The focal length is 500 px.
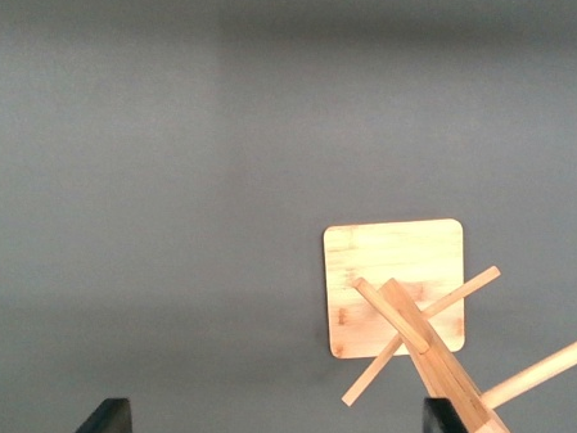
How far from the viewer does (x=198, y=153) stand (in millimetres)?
587

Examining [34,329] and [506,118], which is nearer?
[506,118]

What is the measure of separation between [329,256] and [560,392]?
0.340 m

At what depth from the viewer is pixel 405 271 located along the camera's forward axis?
0.578 metres

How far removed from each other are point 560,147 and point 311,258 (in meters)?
0.319

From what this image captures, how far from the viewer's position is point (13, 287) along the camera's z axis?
609 millimetres

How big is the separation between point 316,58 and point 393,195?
7.12 inches

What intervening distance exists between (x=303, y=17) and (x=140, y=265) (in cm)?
34.6

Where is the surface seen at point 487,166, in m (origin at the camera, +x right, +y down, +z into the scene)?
(0.233, -0.058, 0.577)

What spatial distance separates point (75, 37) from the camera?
58.1 centimetres

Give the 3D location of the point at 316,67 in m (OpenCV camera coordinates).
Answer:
(0.032, -0.170, 0.574)

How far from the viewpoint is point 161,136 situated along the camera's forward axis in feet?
1.926

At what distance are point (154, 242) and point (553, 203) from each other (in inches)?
18.71

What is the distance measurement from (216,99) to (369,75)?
17.7cm

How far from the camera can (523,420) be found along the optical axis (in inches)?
23.74

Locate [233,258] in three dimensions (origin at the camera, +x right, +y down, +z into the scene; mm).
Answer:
(-66, 51, 597)

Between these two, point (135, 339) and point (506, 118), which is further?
point (135, 339)

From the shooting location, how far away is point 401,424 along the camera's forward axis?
60.9cm

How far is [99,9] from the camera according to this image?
577 millimetres

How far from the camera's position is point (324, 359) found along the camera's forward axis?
604 mm
